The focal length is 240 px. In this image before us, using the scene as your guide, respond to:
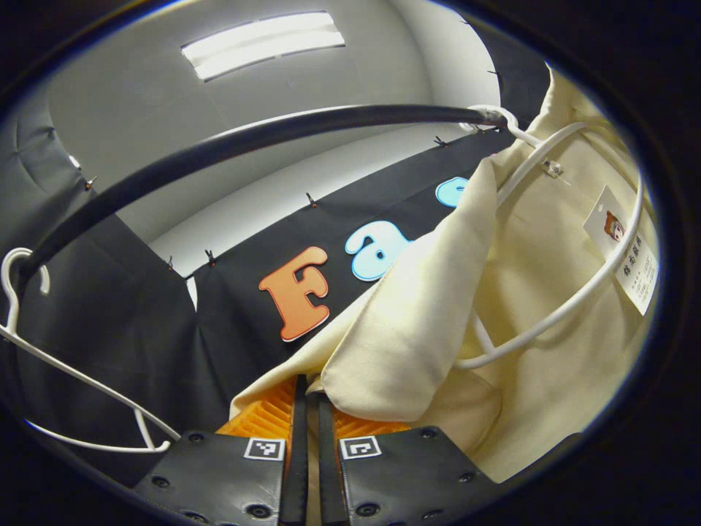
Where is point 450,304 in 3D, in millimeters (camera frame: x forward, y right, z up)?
(102, 48, -21)

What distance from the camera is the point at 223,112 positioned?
1037 millimetres

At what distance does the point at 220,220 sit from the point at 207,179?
43.0 cm

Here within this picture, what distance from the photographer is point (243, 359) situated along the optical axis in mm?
681

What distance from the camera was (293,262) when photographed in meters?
0.874

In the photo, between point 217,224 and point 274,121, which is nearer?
point 274,121

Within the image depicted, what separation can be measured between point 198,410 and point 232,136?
825 mm

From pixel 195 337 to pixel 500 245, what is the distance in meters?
0.956

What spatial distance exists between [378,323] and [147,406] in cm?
64.7

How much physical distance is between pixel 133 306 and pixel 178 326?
9.73 inches

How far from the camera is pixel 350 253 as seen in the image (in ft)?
2.723

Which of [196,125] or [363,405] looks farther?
[196,125]

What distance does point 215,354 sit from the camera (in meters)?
0.697

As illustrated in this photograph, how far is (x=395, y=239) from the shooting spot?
79.2 centimetres

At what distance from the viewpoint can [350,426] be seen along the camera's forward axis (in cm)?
7.2

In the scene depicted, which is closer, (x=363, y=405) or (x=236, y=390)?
(x=363, y=405)

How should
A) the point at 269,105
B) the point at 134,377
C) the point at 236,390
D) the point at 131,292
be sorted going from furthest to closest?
the point at 269,105 > the point at 236,390 > the point at 131,292 > the point at 134,377

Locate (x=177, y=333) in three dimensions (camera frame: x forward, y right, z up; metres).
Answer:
(0.633, -0.607, -0.294)

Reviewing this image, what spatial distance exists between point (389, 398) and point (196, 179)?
1880 mm

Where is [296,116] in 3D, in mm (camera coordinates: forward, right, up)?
(102, -25, 91)

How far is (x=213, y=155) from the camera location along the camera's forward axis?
9.4 cm

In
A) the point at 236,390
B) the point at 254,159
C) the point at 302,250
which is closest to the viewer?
the point at 236,390

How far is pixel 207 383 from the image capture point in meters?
0.585
